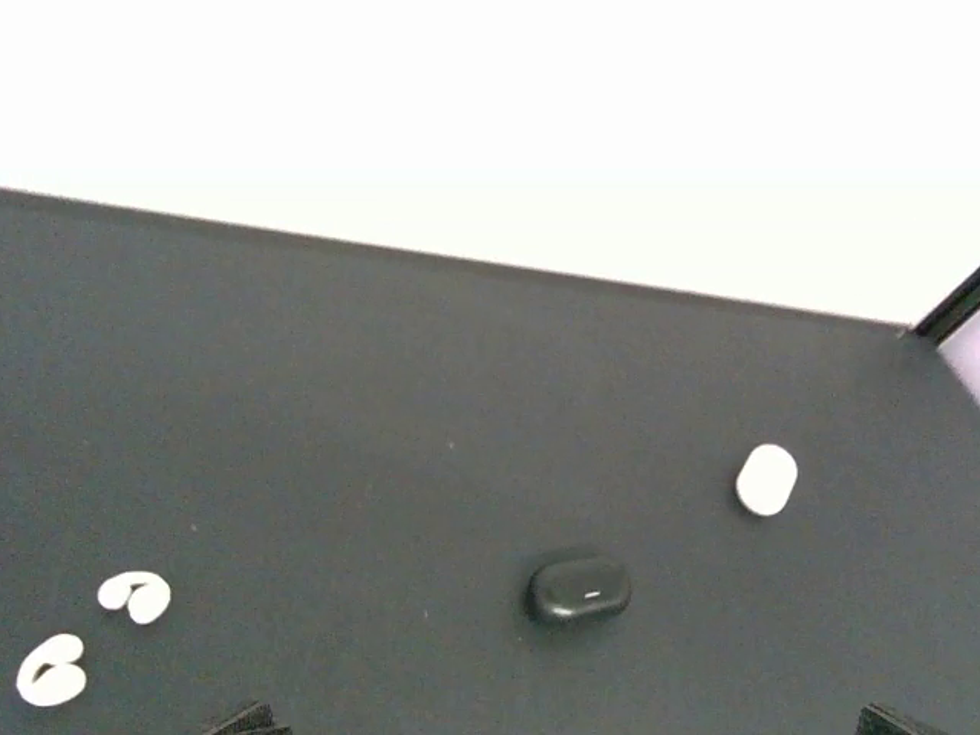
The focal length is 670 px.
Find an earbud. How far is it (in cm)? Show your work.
Location: (138, 590)
Edge pixels: (106, 580), (166, 607)
Size in the image = √((166 − 106)² + (607 − 580)²) = 66 px
Real size ≈ 3.0 cm
Depth = focal length × real size / size in the image = 670 × 3.0 / 66 = 30.5 cm
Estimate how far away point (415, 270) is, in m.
0.546
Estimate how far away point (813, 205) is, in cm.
64.5
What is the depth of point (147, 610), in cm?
30.9
